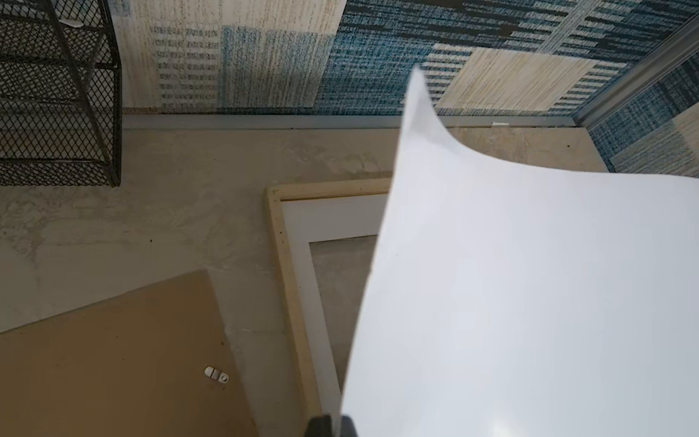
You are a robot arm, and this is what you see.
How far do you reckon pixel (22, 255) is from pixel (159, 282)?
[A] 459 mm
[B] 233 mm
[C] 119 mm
[C]
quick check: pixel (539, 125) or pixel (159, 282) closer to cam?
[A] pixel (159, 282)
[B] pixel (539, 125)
[A]
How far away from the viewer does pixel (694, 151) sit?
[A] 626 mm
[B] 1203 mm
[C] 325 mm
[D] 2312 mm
[A]
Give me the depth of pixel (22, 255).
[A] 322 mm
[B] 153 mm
[A]
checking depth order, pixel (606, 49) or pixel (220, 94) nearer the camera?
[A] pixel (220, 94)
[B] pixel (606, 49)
[A]
